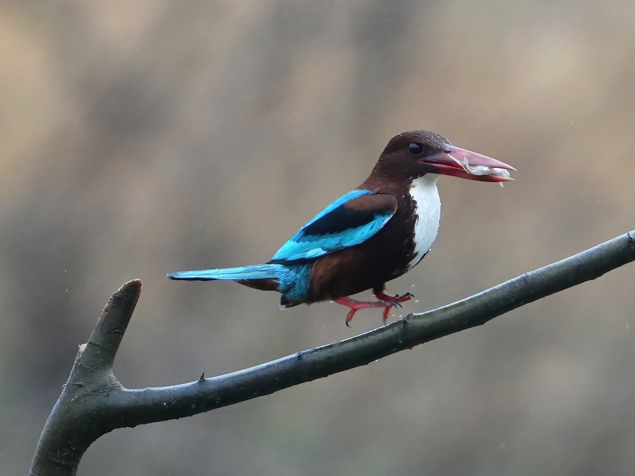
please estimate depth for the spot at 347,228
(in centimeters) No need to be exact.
65

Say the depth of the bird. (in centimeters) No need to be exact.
64

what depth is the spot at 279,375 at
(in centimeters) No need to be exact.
60

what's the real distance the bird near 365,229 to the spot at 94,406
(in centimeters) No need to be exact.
21

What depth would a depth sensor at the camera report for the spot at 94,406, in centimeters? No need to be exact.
62

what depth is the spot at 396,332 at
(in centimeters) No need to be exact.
60

